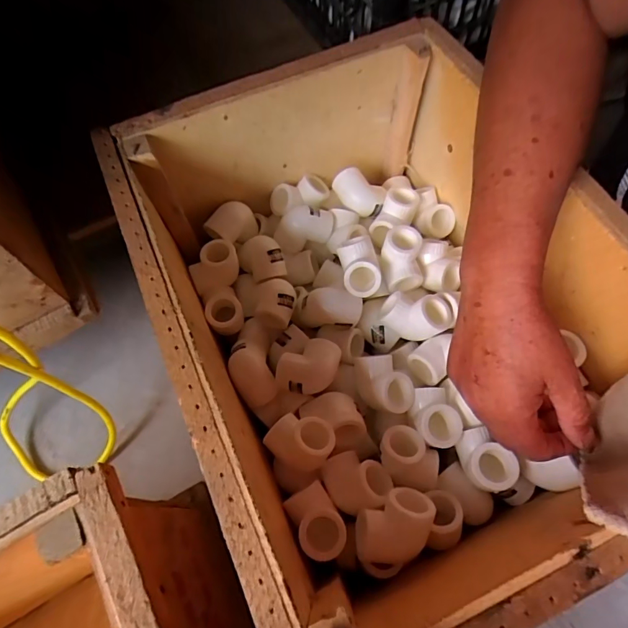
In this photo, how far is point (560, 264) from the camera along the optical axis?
339 mm

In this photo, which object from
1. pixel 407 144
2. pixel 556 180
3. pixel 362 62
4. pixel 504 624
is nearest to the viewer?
pixel 504 624

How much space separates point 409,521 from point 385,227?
27.6 centimetres

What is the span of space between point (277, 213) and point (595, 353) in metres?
0.33

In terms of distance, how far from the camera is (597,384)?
1.151 ft

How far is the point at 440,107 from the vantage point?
1.295 feet

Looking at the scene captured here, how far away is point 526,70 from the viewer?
0.27 m

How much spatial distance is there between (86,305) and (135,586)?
296 millimetres

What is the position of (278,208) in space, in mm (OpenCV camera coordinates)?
(-38, -115, 467)

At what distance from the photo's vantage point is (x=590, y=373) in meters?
0.35

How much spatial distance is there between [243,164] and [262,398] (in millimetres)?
228

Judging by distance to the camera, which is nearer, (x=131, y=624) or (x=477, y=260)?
(x=131, y=624)

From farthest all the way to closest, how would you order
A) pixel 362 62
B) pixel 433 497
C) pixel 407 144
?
pixel 407 144
pixel 362 62
pixel 433 497

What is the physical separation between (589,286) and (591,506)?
17.2cm

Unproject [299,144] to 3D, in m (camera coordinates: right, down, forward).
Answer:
(-0.015, -0.170, 0.428)

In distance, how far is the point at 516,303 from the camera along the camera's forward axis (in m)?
0.27

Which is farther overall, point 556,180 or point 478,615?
point 556,180

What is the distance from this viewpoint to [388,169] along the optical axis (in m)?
0.49

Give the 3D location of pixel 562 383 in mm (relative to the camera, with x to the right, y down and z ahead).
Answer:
(161, 45, 277)

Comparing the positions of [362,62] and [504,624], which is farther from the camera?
[362,62]

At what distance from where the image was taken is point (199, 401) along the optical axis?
24.7 centimetres

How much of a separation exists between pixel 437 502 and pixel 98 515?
240 millimetres

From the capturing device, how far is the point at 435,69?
37.3 cm
